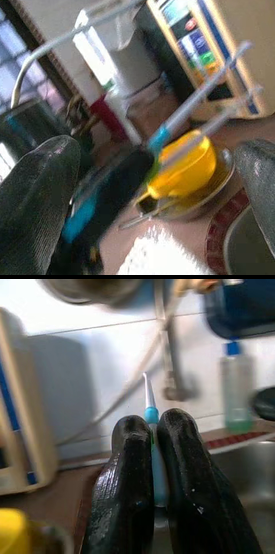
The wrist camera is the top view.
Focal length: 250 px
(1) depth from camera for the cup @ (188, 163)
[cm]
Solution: 34.0
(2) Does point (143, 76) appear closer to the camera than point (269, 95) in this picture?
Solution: no
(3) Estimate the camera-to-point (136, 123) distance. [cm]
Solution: 59.0
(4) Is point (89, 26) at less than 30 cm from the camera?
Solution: no
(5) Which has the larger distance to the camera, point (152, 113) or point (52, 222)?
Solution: point (152, 113)
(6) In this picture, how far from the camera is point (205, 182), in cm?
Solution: 33.8
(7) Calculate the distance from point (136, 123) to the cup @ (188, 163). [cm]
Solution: 27.1
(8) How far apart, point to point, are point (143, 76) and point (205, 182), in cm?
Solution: 32.3
